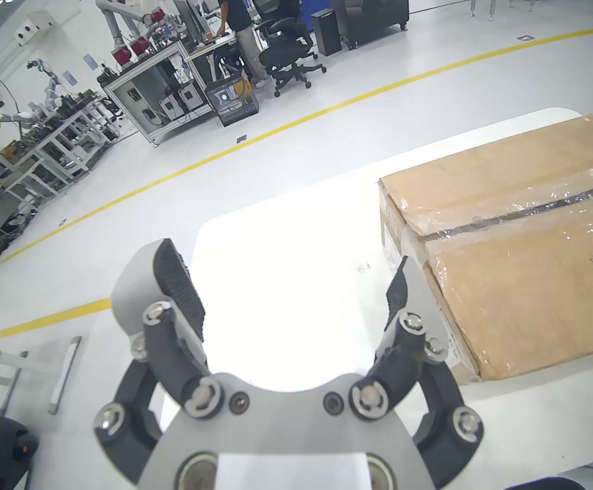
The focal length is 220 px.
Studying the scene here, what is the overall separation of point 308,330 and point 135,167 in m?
3.48

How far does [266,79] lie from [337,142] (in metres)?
1.99

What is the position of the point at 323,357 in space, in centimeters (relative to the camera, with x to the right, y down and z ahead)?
(5.6, 17.5, 34.5)

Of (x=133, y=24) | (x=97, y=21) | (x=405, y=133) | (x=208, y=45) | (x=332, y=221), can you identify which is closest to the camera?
(x=332, y=221)

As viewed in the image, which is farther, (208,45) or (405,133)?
(208,45)

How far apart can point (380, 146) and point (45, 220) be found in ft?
15.33

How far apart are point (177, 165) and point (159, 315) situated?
2.81 metres

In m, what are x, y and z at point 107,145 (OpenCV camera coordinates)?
(-3.549, -1.966, 4.129)

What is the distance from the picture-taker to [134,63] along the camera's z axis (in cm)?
240.8

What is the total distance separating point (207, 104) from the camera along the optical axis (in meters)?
2.77

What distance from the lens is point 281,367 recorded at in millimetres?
358

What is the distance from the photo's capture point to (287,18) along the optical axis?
2032 mm

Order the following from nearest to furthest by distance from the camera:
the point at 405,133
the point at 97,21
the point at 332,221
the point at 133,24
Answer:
the point at 332,221, the point at 405,133, the point at 133,24, the point at 97,21

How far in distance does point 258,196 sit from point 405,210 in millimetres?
1490

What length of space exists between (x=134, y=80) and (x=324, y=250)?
3541 mm

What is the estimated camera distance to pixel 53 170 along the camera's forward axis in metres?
3.43

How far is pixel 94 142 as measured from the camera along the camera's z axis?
12.809 feet

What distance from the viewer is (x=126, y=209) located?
2285 millimetres

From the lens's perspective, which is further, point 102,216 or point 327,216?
point 102,216

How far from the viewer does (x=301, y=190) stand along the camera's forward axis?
582 mm

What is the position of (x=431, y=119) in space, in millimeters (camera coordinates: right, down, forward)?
(995, -879, 1475)

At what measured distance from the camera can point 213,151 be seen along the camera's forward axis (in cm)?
232.1

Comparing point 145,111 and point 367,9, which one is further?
point 145,111
